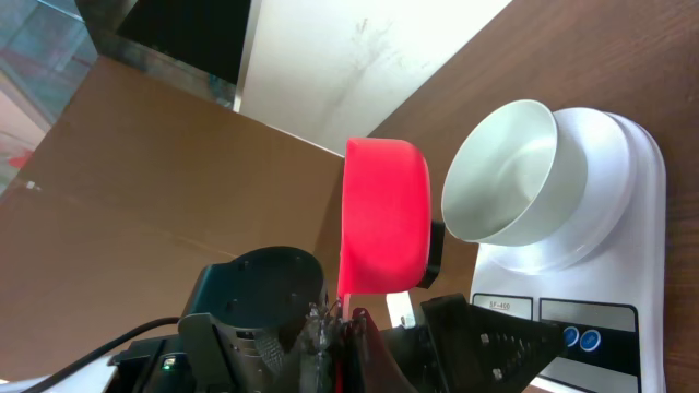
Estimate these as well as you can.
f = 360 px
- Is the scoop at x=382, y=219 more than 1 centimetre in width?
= yes
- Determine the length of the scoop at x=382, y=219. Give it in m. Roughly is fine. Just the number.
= 0.05
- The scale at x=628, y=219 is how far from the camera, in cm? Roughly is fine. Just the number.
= 23
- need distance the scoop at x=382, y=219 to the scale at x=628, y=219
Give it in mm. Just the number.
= 211
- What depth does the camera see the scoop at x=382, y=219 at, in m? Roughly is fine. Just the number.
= 0.11
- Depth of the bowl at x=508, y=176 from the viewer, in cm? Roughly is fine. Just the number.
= 32
